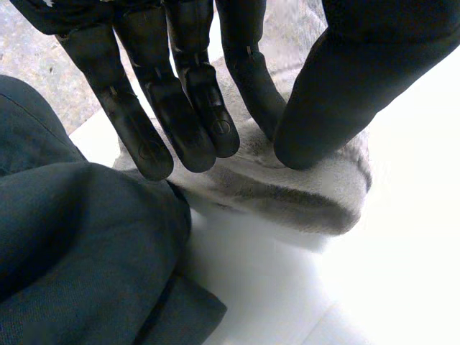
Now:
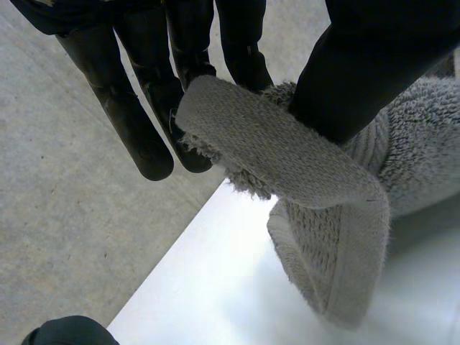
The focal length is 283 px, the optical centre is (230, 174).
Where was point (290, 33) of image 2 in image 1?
out of view
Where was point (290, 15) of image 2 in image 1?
out of view
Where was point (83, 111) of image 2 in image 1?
out of view
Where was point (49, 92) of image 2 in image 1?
out of view
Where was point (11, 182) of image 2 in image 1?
out of view
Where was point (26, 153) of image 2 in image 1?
out of view
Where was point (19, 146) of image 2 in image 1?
out of view
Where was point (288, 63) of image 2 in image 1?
out of view
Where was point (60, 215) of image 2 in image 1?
out of view
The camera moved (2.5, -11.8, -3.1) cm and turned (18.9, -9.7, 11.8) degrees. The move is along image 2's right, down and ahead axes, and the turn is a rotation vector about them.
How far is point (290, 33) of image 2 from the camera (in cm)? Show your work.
Match in image 1: out of view, so can't triangulate
Estimated depth ≈ 84.1 cm
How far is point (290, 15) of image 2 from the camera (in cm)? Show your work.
Match in image 1: out of view, so can't triangulate
Estimated depth ≈ 84.3 cm
